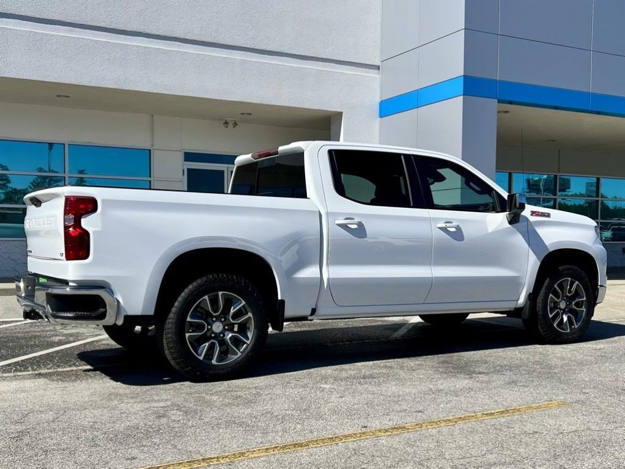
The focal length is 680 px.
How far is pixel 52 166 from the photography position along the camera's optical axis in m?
15.4

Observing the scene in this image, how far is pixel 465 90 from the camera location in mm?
13281

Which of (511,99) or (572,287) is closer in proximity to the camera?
(572,287)

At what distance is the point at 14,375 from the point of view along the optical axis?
5898 millimetres

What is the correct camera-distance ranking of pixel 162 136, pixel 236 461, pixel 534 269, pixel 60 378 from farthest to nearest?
pixel 162 136, pixel 534 269, pixel 60 378, pixel 236 461

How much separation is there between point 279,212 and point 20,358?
306cm

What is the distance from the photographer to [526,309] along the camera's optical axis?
718 cm

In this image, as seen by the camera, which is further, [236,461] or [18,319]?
[18,319]

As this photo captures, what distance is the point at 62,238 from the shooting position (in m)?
5.12

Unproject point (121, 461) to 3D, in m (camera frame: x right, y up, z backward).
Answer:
(-1.06, -1.26, -3.77)

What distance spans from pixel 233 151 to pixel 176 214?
1196 centimetres

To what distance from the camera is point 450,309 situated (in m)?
6.73

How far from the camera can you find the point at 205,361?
217 inches

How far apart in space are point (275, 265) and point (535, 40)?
1053 cm

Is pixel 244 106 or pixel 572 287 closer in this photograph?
pixel 572 287

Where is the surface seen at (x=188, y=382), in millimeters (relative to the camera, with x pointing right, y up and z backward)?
(-1019, -1218, -5605)

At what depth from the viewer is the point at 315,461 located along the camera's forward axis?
3.79m

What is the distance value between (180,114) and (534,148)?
38.6 ft

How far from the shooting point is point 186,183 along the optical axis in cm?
1669

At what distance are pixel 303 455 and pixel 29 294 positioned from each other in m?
2.99

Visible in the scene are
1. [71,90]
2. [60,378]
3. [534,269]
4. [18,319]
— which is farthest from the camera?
[71,90]

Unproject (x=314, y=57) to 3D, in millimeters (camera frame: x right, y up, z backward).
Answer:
(34, 3982, -15344)

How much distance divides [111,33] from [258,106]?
3.39 meters
